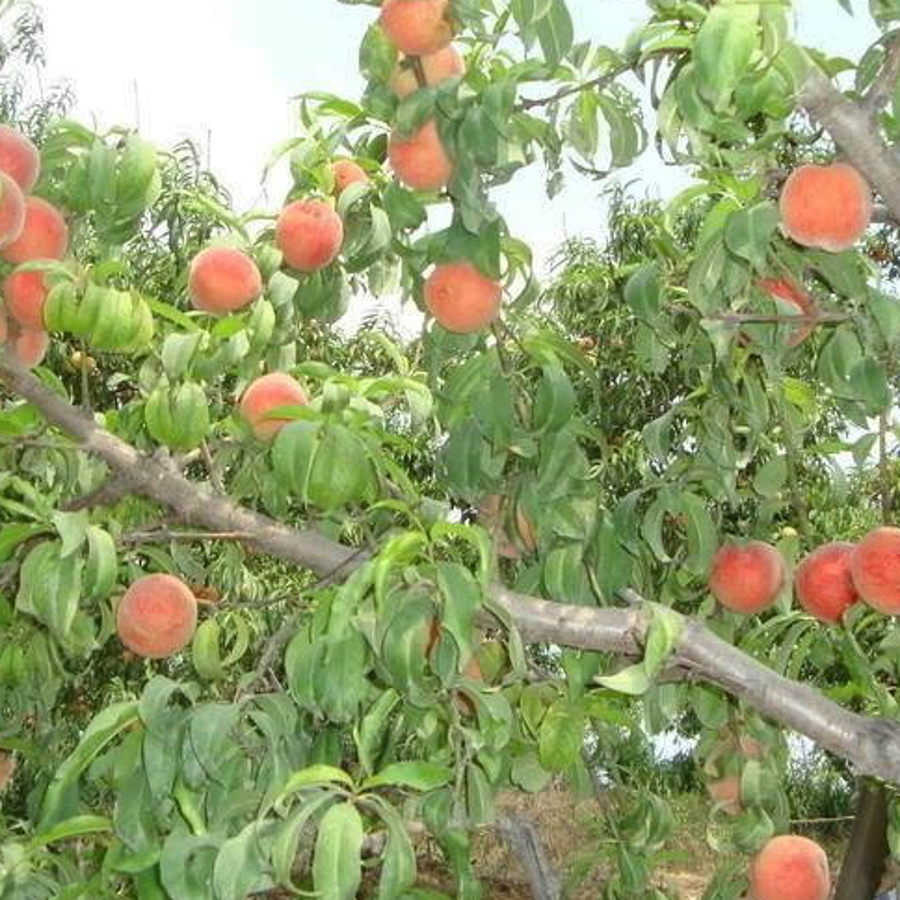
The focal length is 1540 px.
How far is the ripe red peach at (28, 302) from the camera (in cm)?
154.8
